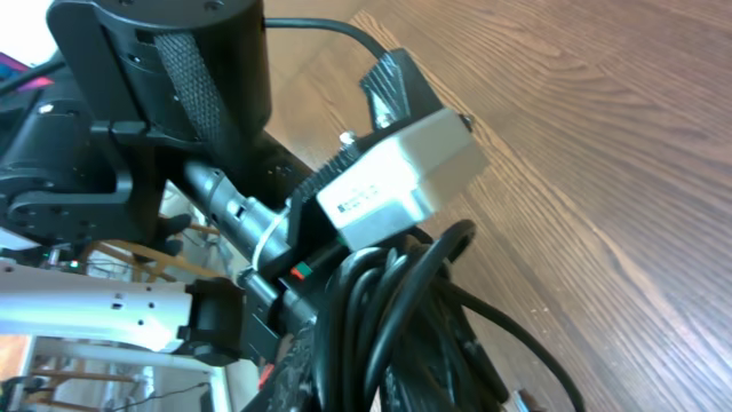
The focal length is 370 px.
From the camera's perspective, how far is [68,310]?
328 millimetres

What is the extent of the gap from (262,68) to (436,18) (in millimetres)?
575

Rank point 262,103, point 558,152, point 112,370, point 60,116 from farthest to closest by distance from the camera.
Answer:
point 112,370 > point 558,152 > point 60,116 > point 262,103

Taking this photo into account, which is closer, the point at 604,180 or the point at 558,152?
the point at 604,180

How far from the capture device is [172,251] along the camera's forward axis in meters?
2.08

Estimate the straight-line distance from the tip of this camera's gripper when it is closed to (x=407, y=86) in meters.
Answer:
0.08

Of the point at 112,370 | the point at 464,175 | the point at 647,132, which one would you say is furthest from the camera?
the point at 112,370

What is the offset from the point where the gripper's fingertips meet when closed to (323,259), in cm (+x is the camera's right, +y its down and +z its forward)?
(-1.5, -1.3, 5.1)

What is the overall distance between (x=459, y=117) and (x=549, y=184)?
0.32 metres

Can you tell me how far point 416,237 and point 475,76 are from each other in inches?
16.99

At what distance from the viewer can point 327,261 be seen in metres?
0.14

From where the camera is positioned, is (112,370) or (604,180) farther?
(112,370)

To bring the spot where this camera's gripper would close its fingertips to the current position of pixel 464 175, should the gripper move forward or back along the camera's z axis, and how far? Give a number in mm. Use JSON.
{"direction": "forward", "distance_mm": 18}

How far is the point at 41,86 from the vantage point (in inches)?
7.67

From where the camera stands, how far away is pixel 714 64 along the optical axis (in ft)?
1.14

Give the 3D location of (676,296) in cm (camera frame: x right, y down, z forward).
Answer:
(25.1, 7.4, 29.4)

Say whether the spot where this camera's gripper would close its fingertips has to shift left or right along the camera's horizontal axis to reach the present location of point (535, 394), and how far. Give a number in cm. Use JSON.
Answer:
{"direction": "right", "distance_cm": 15.2}

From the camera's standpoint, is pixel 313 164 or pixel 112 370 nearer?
pixel 313 164

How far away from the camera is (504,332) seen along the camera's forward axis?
1.175ft

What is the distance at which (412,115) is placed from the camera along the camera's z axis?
116mm

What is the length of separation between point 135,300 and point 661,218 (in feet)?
1.61

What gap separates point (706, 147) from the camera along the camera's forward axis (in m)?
0.32

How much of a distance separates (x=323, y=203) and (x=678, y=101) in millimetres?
399

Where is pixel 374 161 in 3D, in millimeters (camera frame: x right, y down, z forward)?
(3, -12, 108)

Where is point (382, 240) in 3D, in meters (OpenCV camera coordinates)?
(0.007, 0.012, 0.125)

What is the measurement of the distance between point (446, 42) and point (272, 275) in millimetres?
556

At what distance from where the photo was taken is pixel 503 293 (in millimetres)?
375
